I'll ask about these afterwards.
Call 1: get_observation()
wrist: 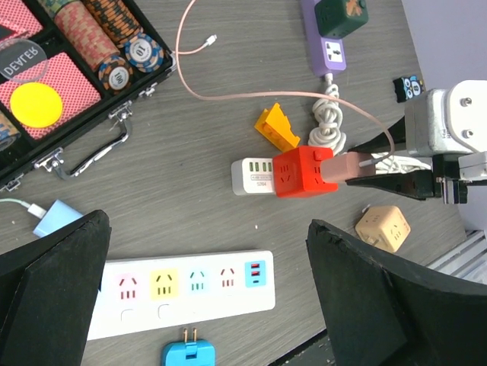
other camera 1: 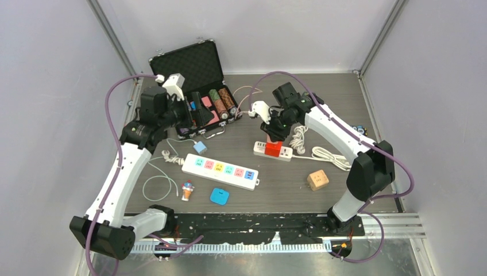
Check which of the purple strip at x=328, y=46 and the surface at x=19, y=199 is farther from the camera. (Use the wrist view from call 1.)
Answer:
purple strip at x=328, y=46
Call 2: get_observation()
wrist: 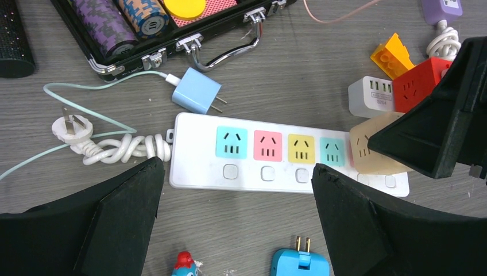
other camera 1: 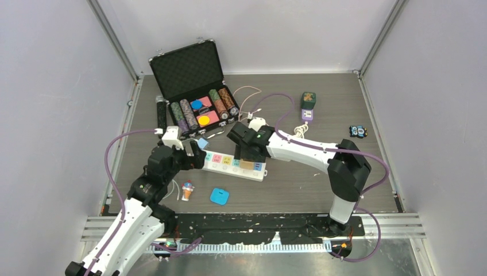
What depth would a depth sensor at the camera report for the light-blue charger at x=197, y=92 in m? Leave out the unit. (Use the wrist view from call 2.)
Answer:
0.275
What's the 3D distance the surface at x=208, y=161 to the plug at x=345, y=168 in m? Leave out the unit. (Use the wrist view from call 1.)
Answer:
0.185
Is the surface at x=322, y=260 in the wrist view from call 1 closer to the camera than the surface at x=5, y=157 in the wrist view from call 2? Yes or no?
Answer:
yes
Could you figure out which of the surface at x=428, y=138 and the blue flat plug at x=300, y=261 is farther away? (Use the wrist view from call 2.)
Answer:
blue flat plug at x=300, y=261
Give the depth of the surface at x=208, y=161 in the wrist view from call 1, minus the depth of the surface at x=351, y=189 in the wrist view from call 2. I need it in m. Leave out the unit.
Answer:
0.358
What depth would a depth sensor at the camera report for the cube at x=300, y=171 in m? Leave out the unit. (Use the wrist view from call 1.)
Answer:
0.422
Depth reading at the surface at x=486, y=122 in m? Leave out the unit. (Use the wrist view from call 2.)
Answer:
0.210
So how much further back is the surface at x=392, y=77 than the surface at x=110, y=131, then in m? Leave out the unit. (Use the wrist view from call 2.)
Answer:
0.126
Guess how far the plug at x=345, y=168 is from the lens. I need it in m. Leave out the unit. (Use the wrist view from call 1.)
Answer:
0.362
